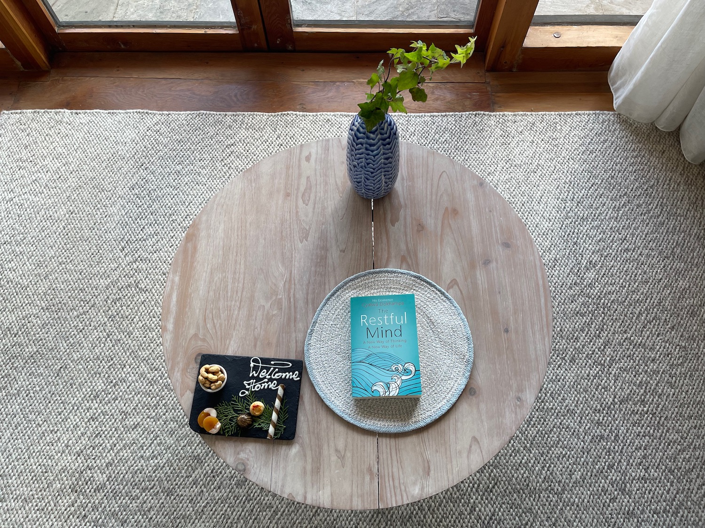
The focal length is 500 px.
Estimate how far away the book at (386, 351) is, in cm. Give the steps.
Endpoints: (386, 294), (386, 396)
Real size ≈ 21.3 cm
Size in the image = 396 − 294 = 102 px
Distance from the camera = focal length × real size / size in the image = 500 × 21.3 / 102 = 104.4 cm
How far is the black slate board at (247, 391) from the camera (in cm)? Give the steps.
Endpoints: (193, 396), (299, 396)
Real size ≈ 21.8 cm
Size in the image = 299 − 193 = 106 px
Distance from the camera = focal length × real size / size in the image = 500 × 21.8 / 106 = 102.8 cm
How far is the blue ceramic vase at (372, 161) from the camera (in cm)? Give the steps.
Endpoints: (386, 114), (385, 195)
Real size ≈ 18.0 cm
Size in the image = √((386 − 385)² + (195 − 114)²) = 81 px
Distance from the camera = focal length × real size / size in the image = 500 × 18.0 / 81 = 111.1 cm
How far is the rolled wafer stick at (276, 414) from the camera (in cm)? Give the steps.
Endpoints: (282, 383), (270, 439)
Real size ≈ 11.2 cm
Size in the image = √((282 − 270)² + (439 − 383)²) = 57 px
Distance from the camera = focal length × real size / size in the image = 500 × 11.2 / 57 = 98.2 cm
